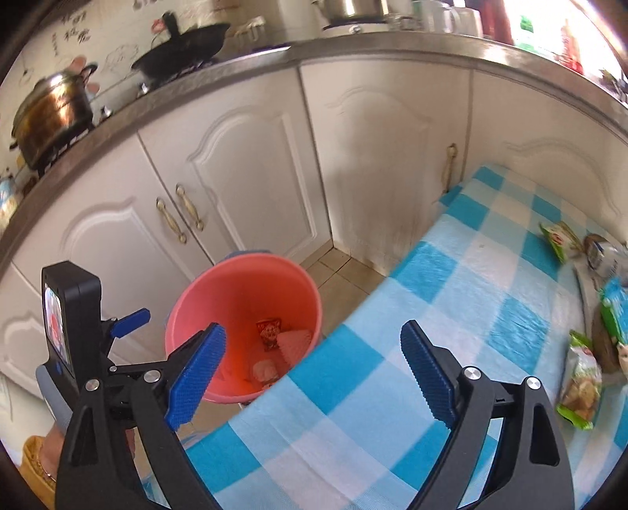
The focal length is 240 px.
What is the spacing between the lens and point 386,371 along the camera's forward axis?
0.146m

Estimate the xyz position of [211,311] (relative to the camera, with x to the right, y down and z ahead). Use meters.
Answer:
(-0.170, 0.084, 0.363)

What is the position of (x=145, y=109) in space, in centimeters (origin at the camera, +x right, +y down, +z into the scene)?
(-30.9, -27.3, 29.0)

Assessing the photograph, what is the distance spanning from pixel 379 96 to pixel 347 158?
0.687ft

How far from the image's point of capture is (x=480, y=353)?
13.7cm

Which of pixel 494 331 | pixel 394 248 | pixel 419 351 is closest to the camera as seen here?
pixel 419 351

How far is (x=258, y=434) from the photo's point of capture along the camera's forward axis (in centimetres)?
12.7

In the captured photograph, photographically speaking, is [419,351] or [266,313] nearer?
[419,351]

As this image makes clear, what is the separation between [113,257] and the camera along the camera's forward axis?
0.393 metres

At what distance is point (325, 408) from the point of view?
136 millimetres

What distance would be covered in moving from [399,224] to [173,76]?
31.39 inches

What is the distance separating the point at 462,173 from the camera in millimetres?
379

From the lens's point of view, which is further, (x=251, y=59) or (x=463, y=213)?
(x=251, y=59)

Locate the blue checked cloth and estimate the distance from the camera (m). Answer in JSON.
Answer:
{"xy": [463, 297], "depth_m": 0.171}

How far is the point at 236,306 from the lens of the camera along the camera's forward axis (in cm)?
40.7

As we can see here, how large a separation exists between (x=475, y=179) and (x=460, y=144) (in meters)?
0.116

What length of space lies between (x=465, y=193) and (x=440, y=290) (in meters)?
0.163

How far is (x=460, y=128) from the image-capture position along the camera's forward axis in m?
0.323
